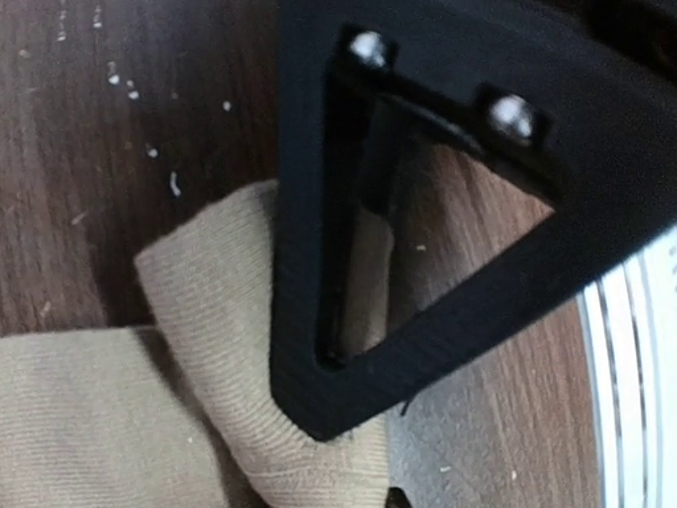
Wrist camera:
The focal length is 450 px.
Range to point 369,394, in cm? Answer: About 6.8 centimetres.
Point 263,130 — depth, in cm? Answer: It's 10.5 centimetres away.
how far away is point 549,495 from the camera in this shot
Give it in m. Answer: About 0.139 metres.
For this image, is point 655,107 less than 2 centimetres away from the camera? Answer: no
